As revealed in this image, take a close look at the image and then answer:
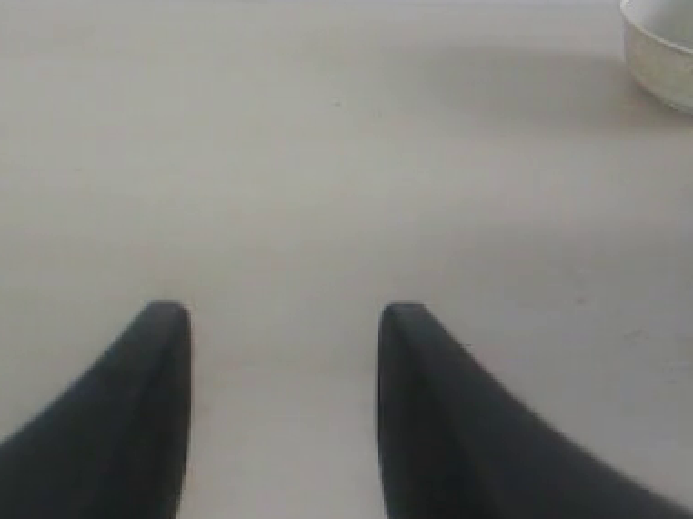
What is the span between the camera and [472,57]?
618mm

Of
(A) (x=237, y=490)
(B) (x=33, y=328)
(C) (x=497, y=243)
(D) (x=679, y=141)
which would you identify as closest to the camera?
(A) (x=237, y=490)

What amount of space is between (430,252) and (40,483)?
1.226 feet

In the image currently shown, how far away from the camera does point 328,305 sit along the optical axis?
405mm

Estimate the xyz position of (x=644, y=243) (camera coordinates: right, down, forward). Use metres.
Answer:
(0.149, -0.009, 0.461)

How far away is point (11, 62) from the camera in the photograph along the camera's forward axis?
56.0cm

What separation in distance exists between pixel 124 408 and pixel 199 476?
0.251 metres

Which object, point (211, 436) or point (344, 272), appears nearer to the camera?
point (211, 436)

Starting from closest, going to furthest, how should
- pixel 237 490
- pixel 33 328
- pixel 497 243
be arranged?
pixel 237 490, pixel 33 328, pixel 497 243

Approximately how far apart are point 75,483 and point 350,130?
464 mm

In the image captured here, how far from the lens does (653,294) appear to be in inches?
16.89

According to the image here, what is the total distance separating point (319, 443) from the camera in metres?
0.348

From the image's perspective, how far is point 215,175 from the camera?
47.8 centimetres

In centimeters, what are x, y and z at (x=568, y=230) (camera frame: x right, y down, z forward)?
(11.2, -1.5, 46.4)

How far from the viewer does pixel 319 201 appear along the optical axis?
18.39 inches

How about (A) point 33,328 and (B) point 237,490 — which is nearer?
(B) point 237,490

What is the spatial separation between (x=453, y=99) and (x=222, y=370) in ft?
0.895

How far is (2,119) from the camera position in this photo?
0.505 m

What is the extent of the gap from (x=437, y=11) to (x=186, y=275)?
36.2 cm

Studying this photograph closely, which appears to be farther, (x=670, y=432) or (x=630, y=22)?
(x=630, y=22)

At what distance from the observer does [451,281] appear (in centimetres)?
42.3

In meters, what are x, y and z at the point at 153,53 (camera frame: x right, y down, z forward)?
(-0.130, -0.138, 0.588)

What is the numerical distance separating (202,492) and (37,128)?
0.868 feet
